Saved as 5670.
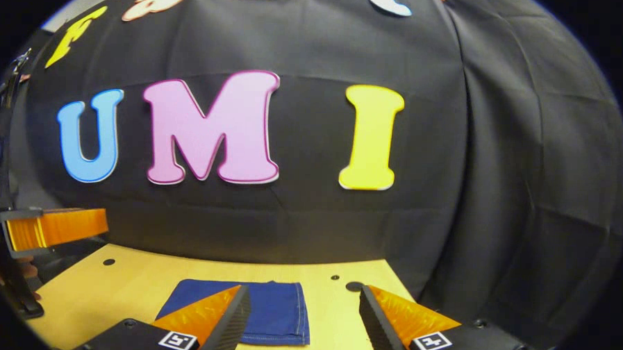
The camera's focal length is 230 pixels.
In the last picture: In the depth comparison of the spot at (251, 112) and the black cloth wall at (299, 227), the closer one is the spot at (251, 112).
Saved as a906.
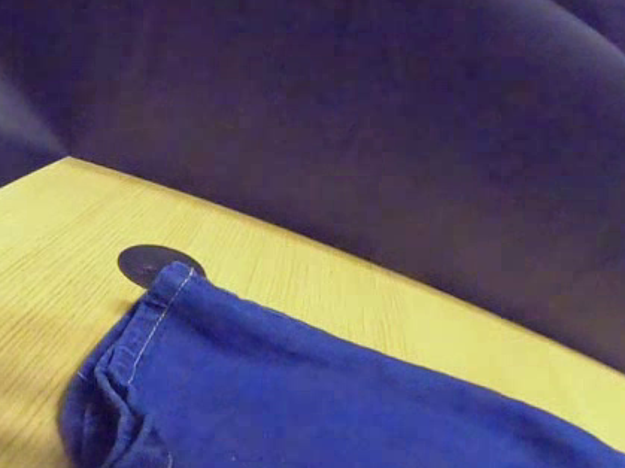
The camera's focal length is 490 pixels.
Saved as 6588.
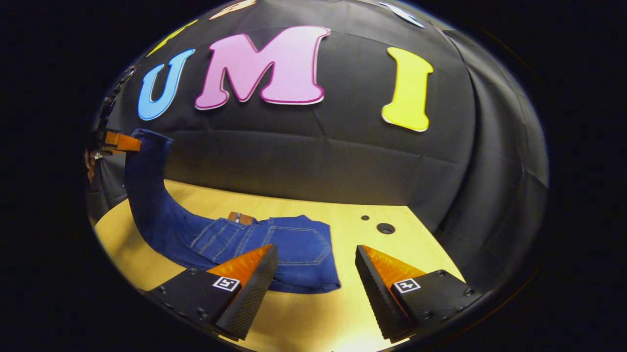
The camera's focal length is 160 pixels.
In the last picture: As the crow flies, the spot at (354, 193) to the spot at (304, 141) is 24.3 centimeters.
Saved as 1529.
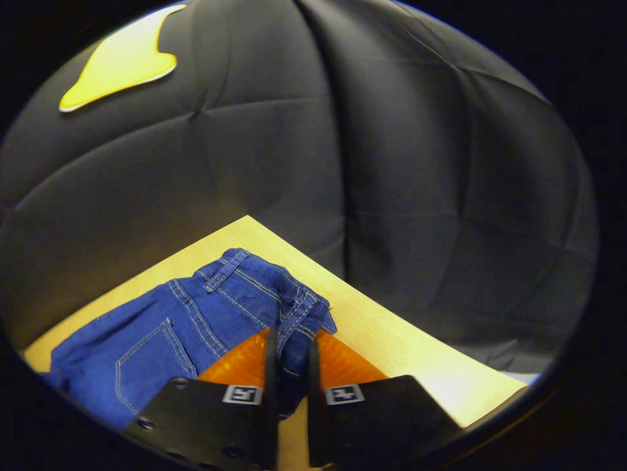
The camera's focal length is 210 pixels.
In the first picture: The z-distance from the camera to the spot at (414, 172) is 60.8 centimeters.
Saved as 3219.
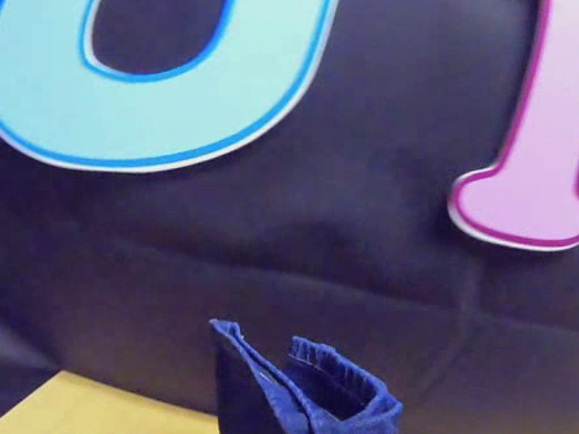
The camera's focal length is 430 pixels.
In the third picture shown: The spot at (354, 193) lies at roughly 48.8 centimeters from the camera.
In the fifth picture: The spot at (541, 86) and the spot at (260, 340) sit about 32.8 centimeters from each other.
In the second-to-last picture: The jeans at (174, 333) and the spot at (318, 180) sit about 39.7 centimeters from each other.
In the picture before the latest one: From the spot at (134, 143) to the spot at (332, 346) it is 32.1 centimeters.
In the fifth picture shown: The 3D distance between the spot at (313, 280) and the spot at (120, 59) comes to 25.1 centimeters.
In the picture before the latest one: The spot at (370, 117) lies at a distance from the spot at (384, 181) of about 15.3 centimeters.
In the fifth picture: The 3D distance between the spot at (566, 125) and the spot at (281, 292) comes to 26.5 centimeters.
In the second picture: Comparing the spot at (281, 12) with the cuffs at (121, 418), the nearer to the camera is the cuffs at (121, 418).
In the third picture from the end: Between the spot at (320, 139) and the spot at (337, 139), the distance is 4.3 centimeters.
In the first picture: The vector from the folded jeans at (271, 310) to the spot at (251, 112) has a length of 53.8 centimeters.
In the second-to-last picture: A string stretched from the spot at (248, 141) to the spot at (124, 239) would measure 25.7 centimeters.
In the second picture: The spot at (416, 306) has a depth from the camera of 35.9 centimeters.
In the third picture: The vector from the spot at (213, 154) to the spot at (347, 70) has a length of 46.9 centimeters.
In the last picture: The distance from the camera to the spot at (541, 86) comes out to 24.3 centimeters.
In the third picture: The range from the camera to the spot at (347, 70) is 29.1 centimeters.
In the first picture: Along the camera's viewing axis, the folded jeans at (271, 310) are 42.2 centimeters out.
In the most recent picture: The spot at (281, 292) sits 33.1 centimeters from the camera.
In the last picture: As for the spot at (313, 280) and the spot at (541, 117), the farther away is the spot at (313, 280).
